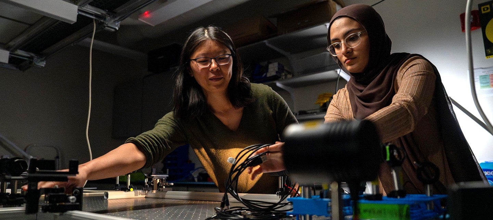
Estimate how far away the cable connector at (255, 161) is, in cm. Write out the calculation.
Endpoints: (246, 165), (266, 156)
Real size ≈ 4.5 cm
Size in pixels = √((266 - 246)² + (165 - 156)²) = 22 px
Focal length ≈ 330 px
Distance from the camera = focal length · real size / size in pixels = 330 · 4.5 / 22 = 67.5 cm
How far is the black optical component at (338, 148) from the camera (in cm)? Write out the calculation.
Endpoints: (282, 153), (381, 147)
Real size ≈ 12.5 cm
Size in pixels = √((381 - 282)² + (153 - 147)²) = 99 px
Distance from the camera = focal length · real size / size in pixels = 330 · 12.5 / 99 = 41.7 cm
